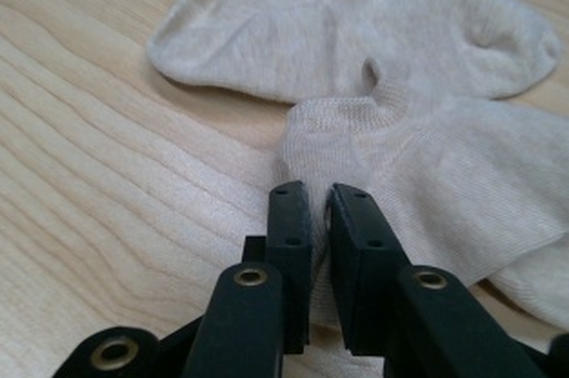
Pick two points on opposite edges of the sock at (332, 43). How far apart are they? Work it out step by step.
True size ≈ 17.2 cm
Edge pixels: (148, 43), (559, 43)
Size in pixels = 559 − 148 = 411 px
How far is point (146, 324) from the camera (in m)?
0.106
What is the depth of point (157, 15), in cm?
16.5
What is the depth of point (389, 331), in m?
0.075
